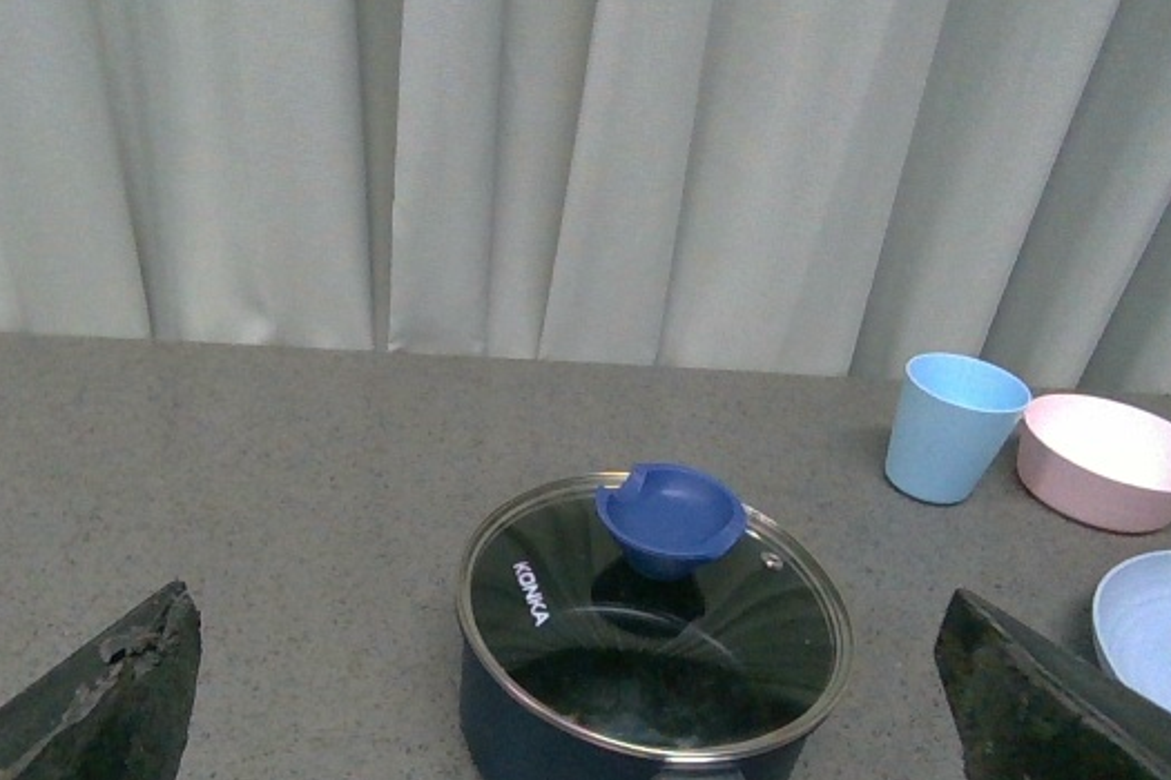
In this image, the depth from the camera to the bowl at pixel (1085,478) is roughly 57.8 centimetres.
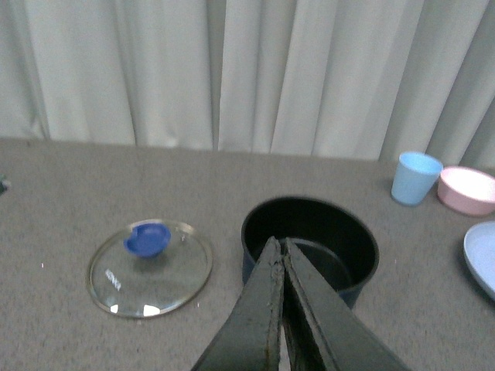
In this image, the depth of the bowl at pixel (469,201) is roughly 56.7 centimetres.
